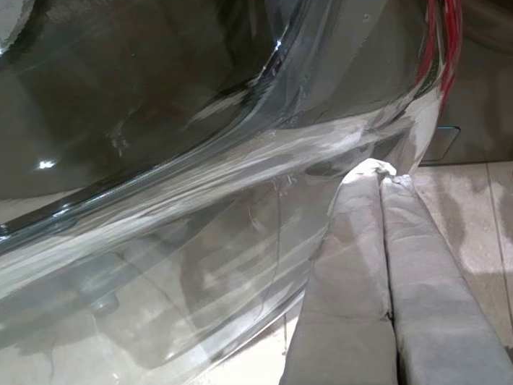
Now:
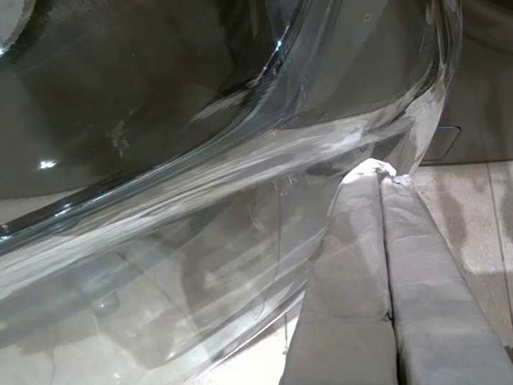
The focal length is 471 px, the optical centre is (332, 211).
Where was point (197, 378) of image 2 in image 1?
[196, 379]
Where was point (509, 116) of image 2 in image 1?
[508, 116]
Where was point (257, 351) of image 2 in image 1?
[256, 351]
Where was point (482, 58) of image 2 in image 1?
[481, 58]
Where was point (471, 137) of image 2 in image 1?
[470, 138]
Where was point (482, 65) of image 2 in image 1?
[481, 65]
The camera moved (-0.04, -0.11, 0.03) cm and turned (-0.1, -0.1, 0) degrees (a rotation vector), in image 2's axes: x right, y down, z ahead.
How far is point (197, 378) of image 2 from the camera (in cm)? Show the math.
Same point in image 1: (196, 379)
Lens distortion: small
With the camera's turn undone = (196, 379) rotated by (0.1, 0.1, 0) degrees = (197, 378)
Disparity in x = 197 - 197 = 0 px, too small to triangulate
Depth by eye ≈ 70.5 cm
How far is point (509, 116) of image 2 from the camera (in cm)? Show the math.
Same point in image 1: (508, 116)
Lens distortion: small
With the camera's turn undone = (508, 116) rotated by (0.1, 0.1, 0) degrees = (509, 115)
Disparity in y = 115 - 116 = -1 px, too small to triangulate
Depth by eye ≈ 62.5 cm
